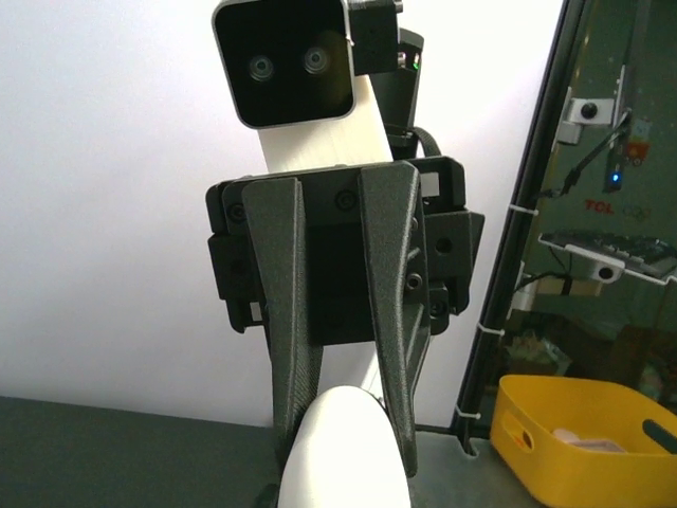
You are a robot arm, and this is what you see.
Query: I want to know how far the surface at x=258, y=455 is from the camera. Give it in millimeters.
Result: Roughly 676 mm.
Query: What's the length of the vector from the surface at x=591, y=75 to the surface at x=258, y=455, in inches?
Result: Somewhere around 96.2 in.
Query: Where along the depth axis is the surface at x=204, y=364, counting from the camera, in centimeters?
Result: It's roughly 74.6 cm from the lens.
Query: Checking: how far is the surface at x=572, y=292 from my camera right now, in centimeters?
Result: Approximately 80.5 cm.
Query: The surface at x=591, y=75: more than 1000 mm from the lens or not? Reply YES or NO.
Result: YES
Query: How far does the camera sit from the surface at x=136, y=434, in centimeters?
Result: Somewhere near 67.0 cm.
